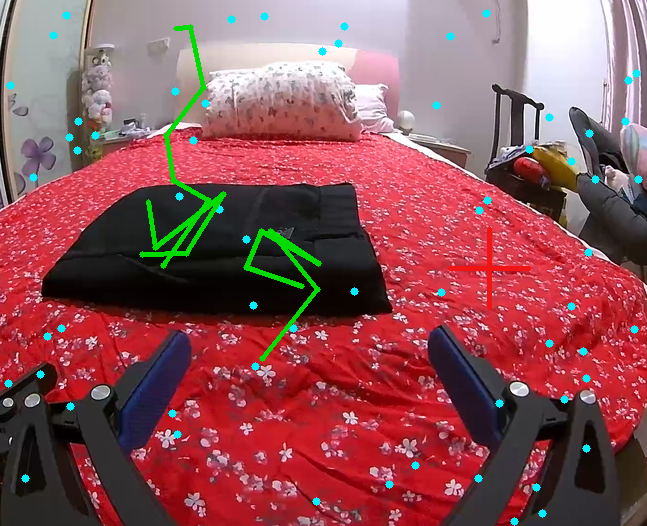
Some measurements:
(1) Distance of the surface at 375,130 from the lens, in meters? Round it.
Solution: 1.5 meters
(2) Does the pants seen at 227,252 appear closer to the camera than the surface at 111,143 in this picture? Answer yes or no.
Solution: Yes
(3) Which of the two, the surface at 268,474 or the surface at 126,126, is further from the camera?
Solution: The surface at 126,126
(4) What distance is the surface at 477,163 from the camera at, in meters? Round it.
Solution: 1.9 meters
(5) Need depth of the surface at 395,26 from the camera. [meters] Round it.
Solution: 1.4 meters
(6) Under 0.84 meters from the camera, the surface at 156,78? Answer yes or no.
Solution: No
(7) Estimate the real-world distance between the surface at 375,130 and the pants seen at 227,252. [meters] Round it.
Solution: 1.5 meters
